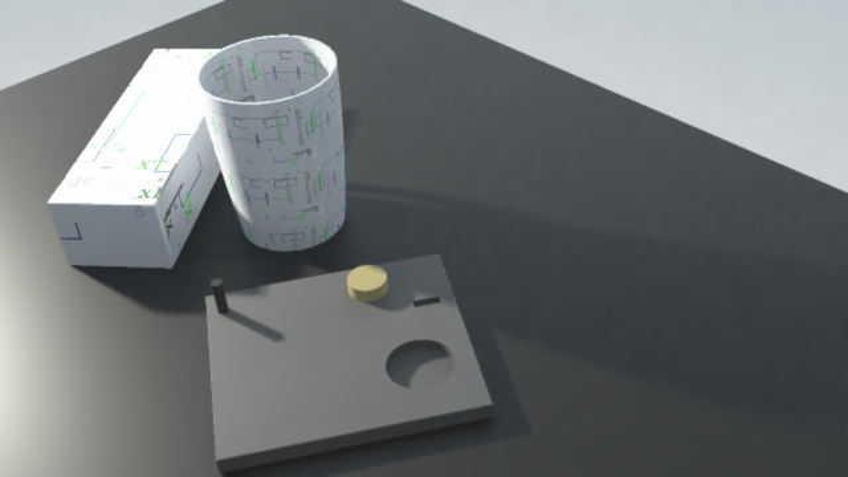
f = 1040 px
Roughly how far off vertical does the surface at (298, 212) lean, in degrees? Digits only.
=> 6
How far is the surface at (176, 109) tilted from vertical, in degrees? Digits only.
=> 90
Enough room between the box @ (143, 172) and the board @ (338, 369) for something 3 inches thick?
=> Nope.
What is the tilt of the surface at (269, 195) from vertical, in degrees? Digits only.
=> 5
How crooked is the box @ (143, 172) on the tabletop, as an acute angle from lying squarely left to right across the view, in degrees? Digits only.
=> 83
